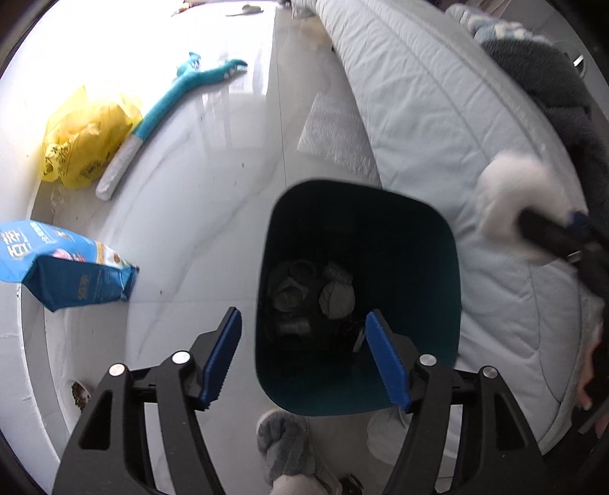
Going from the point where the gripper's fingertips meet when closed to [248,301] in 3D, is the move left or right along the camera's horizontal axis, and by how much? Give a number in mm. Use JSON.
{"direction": "left", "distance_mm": 107}

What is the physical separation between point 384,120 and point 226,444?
69.3 centimetres

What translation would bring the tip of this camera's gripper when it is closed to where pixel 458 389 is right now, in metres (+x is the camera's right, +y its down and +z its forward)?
(0.056, 0.015, -0.070)

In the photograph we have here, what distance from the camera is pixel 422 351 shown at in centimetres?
26.7

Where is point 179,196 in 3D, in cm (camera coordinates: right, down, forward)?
(-28.0, -12.7, 47.1)

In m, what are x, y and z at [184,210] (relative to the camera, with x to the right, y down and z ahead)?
(-0.262, -0.093, 0.465)

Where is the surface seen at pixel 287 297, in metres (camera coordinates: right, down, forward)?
(-0.030, 0.086, 0.444)

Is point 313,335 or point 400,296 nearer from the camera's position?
point 400,296

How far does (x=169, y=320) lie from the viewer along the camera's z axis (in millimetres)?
405

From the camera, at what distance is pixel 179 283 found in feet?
1.403

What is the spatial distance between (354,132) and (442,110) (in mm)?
441

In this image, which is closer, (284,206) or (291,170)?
(284,206)

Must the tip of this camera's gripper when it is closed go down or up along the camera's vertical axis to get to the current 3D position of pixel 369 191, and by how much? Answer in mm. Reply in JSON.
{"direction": "up", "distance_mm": 97}

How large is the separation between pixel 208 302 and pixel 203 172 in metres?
0.301

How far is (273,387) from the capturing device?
17.9 centimetres

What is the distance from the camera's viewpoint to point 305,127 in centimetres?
58.7

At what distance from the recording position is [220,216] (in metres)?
0.480

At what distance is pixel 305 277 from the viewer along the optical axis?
0.464 meters

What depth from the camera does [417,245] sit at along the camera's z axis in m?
0.288

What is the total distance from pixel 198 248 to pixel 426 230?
417mm

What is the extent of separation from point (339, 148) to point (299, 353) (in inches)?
20.20

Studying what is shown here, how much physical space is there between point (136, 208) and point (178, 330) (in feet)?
0.976

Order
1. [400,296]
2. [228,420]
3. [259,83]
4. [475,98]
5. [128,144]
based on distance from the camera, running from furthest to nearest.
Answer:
[259,83] → [128,144] → [228,420] → [400,296] → [475,98]

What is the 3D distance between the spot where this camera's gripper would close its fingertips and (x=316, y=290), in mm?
335

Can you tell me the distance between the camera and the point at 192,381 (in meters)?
0.065

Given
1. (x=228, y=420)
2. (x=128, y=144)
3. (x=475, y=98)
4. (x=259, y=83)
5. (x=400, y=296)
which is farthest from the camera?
(x=259, y=83)

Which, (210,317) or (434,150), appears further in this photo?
(210,317)
